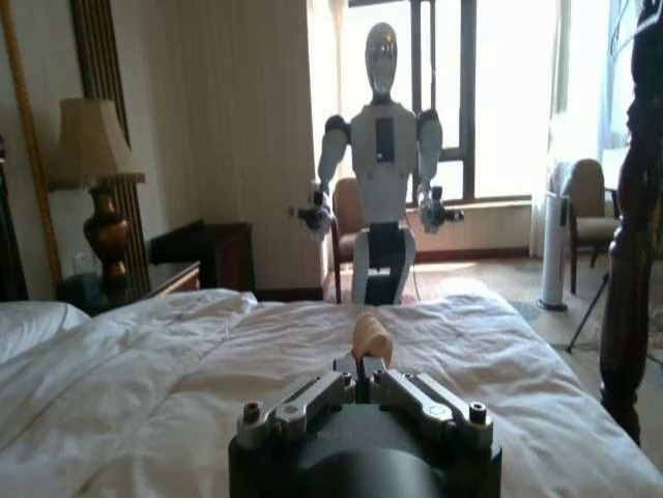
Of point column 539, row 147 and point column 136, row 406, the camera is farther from point column 539, row 147.
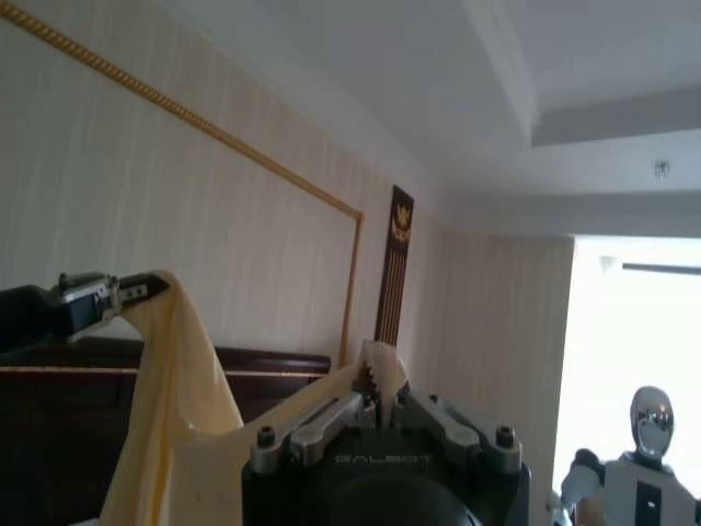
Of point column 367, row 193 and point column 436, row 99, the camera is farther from point column 367, row 193.
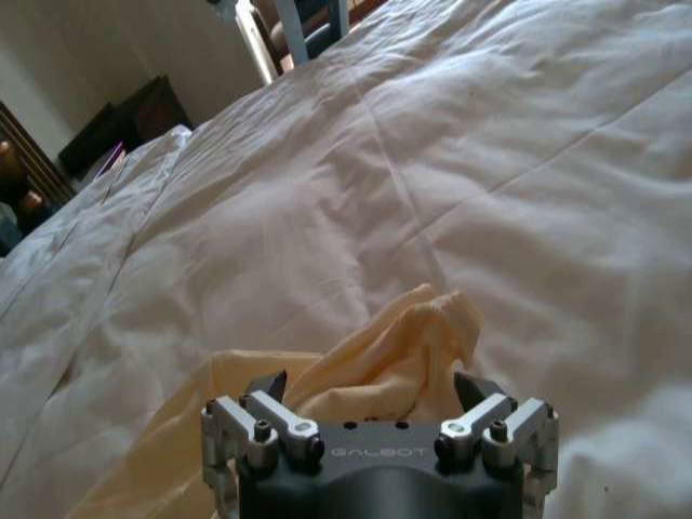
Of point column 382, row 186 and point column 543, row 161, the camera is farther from point column 382, row 186.
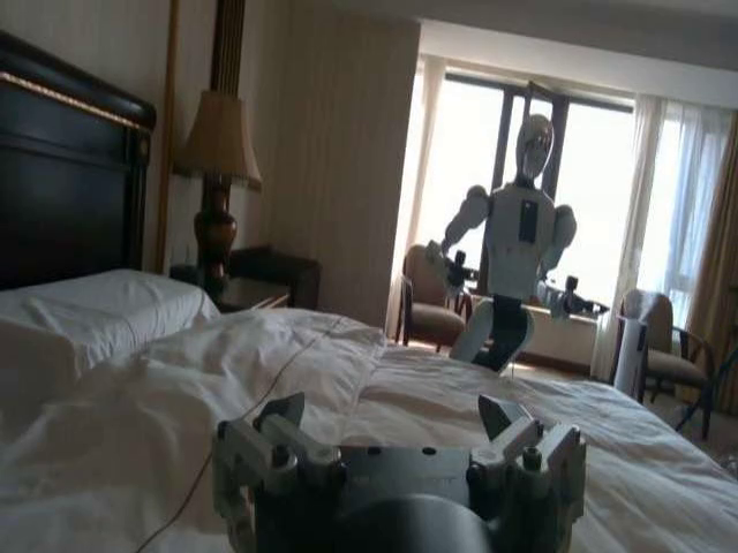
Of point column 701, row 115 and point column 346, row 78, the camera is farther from point column 701, row 115.
